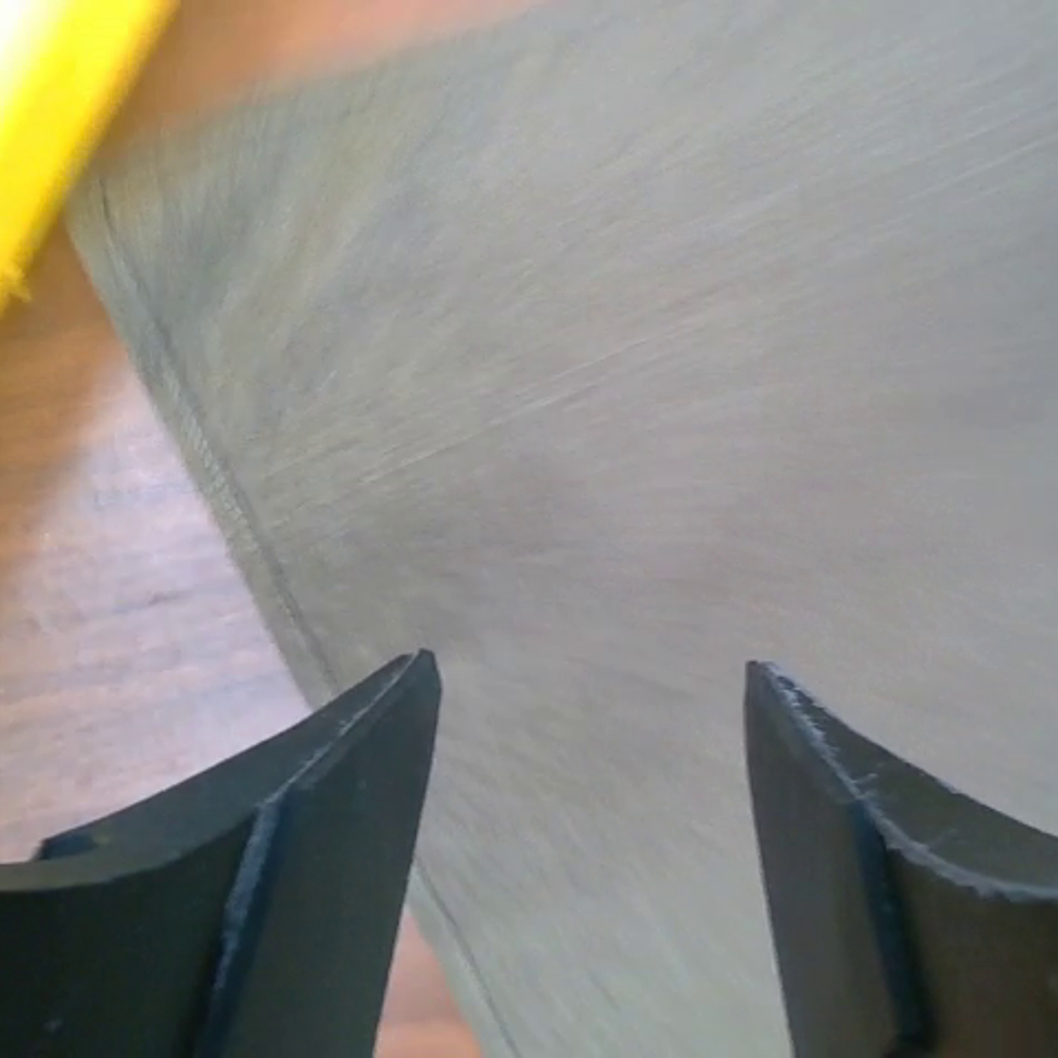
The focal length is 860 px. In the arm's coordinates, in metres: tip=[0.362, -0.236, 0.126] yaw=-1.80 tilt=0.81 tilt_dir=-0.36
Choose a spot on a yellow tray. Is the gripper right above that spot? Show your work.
Yellow tray: pixel (20, 78)
Spot straight below the gripper: (551, 601)
Error right in the image ≈ -0.115 m
Error up in the image ≈ 0.119 m
Image right, in the arm's axes = (cos(yaw), sin(yaw)) = (cos(-1.80), sin(-1.80)) = (-0.227, -0.974)
Image up, in the arm's axes = (-sin(yaw), cos(yaw)) = (0.974, -0.227)
Move = error right × image right + error up × image up = -0.115 × (-0.227, -0.974) + 0.119 × (0.974, -0.227) = (0.142, 0.085) m
New position = tip + move = (0.362, -0.236) + (0.142, 0.085) = (0.504, -0.151) m
Length of the move = √(0.142² + 0.085²) = 0.165 m
Lined up (within 0.02 m)? 0.165 ≥ 0.02, so no
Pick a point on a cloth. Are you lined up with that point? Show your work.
Cloth: pixel (609, 353)
Spot straight below the gripper: (551, 601)
Error right in the image ≈ 0.018 m
Error up in the image ≈ 0.076 m
Image right, in the arm's axes = (cos(yaw), sin(yaw)) = (cos(-1.80), sin(-1.80)) = (-0.227, -0.974)
Image up, in the arm's axes = (-sin(yaw), cos(yaw)) = (0.974, -0.227)
Move = error right × image right + error up × image up = 0.018 × (-0.227, -0.974) + 0.076 × (0.974, -0.227) = (0.070, -0.035) m
New position = tip + move = (0.362, -0.236) + (0.070, -0.035) = (0.432, -0.271) m
Length of the move = √(0.070² + (-0.035)²) = 0.078 m
Lined up (within 0.02 m)? 0.078 ≥ 0.02, so no
